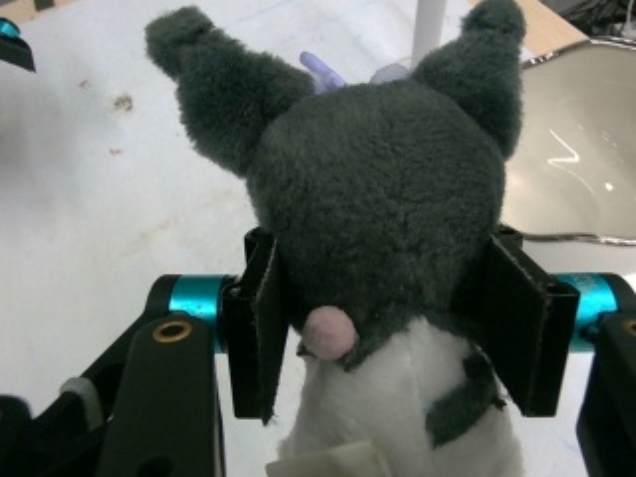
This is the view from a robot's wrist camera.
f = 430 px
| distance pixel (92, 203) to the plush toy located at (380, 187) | 0.32 m |
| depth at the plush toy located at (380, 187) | 0.08 m |
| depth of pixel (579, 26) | 1.25 m |
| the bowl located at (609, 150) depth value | 0.27 m |
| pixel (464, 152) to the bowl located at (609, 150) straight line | 0.25 m |
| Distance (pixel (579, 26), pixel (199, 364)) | 1.58 m |
